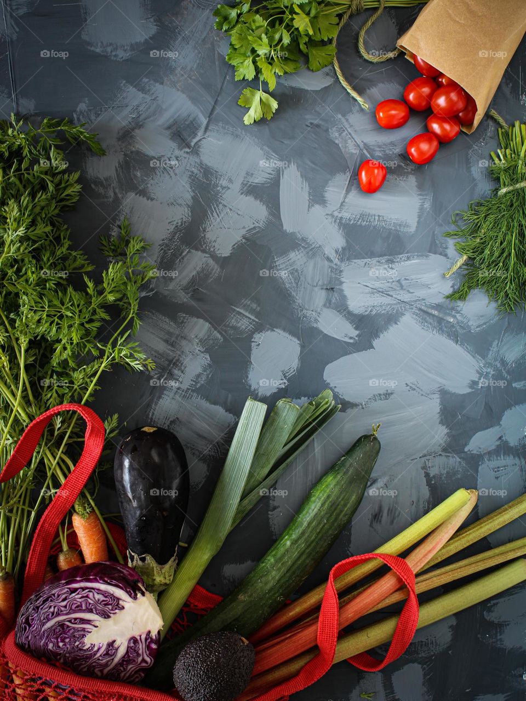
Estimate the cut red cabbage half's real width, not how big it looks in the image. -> The cut red cabbage half: about 120 millimetres.
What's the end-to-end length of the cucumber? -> close to 322 millimetres
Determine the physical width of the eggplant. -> I'd estimate 64 millimetres.
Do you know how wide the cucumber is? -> 44 millimetres or so.
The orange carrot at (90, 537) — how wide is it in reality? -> About 25 millimetres, judging by the image.
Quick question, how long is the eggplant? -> 154 millimetres.
